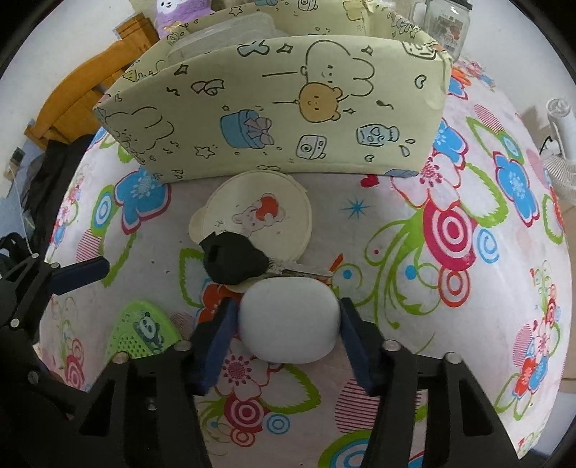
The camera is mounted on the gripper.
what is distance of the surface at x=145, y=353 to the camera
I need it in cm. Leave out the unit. 12.0
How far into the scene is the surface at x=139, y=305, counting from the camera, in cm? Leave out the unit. 13.1
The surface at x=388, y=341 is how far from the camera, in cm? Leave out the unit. 7.5
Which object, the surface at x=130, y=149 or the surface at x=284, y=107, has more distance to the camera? surface at x=130, y=149
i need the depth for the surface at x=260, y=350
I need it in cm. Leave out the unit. 10.7
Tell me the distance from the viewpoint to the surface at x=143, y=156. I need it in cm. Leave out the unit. 12.2
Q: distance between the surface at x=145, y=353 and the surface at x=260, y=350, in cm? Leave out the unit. 9.0
